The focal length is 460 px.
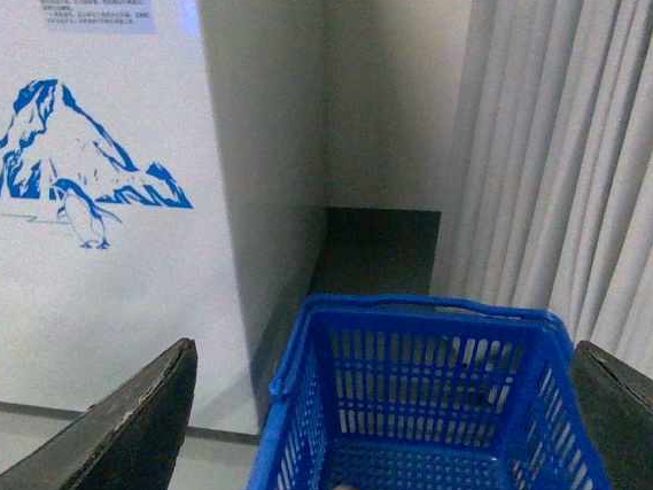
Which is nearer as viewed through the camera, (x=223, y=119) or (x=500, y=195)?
(x=223, y=119)

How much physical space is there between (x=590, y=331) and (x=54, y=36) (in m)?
0.62

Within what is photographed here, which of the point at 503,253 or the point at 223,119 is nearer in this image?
the point at 223,119

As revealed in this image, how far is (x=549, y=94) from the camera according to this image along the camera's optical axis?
52.8 cm

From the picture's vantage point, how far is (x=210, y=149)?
1.427 ft

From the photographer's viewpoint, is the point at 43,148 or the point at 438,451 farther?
the point at 438,451

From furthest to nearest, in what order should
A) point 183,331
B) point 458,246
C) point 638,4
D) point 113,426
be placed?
1. point 458,246
2. point 183,331
3. point 638,4
4. point 113,426

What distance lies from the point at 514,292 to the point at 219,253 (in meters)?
0.44

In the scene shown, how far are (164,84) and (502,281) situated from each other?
1.774ft

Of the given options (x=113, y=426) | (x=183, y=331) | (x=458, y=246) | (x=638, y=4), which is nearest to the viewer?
(x=113, y=426)

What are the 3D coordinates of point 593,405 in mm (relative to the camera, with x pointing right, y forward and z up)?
(53, 88, -32)

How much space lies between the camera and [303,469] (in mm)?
541

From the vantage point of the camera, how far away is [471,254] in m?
0.79

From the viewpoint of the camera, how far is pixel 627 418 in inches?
3.10

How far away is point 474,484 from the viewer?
61.9 centimetres

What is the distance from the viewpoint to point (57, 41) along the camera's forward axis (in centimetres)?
40.2

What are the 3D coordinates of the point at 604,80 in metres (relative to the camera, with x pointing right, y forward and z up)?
(0.261, 0.420, 0.154)

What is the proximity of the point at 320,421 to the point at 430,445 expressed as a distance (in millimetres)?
180

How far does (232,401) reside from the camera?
0.67m

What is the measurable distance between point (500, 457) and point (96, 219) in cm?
61.8

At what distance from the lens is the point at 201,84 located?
0.40 metres

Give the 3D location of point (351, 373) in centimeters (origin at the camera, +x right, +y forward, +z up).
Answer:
(3.5, 63.0, -17.8)

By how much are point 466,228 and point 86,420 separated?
0.79 m
